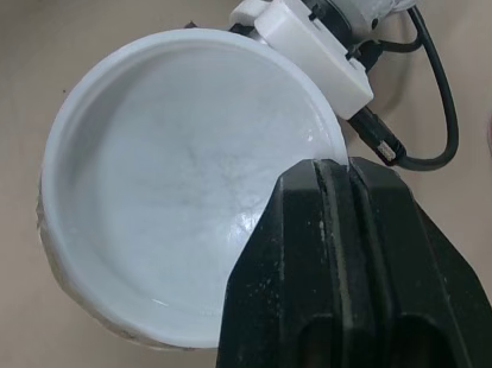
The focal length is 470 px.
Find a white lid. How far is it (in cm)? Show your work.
Pixel: (171, 143)
Edge pixels: (85, 300), (265, 46)
Apparent span = sqrt((265 - 85)^2 + (300 - 46)^2) = 311 px
Physical span ≈ 6.4 cm
Depth = focal length * physical span / apparent span = 470 * 6.4 / 311 = 9.7 cm
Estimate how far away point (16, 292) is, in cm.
21.4
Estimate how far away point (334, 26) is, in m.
0.218
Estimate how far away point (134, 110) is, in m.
0.103
